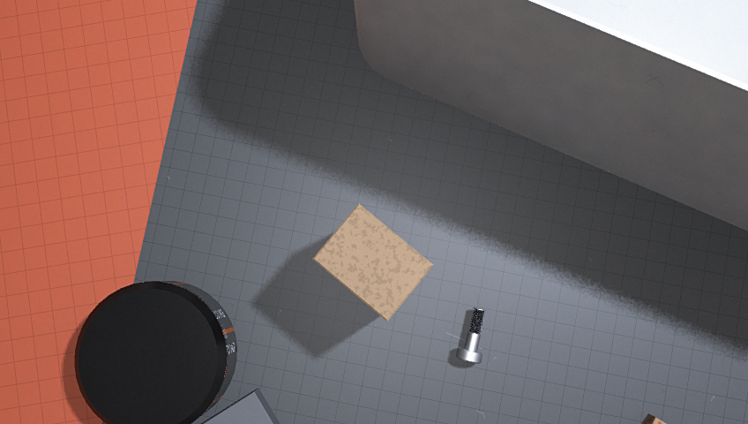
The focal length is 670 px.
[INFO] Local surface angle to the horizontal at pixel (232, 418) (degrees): 0°
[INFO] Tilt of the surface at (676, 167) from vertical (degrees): 0°
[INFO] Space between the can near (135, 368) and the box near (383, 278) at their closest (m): 0.067 m
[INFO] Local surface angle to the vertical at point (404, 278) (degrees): 90°
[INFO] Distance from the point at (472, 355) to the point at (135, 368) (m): 0.188 m
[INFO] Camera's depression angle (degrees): 85°
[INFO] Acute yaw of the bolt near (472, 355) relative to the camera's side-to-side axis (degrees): 77°
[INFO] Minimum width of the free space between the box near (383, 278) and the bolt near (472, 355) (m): 0.037 m
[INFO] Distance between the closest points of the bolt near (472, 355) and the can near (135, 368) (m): 0.129 m
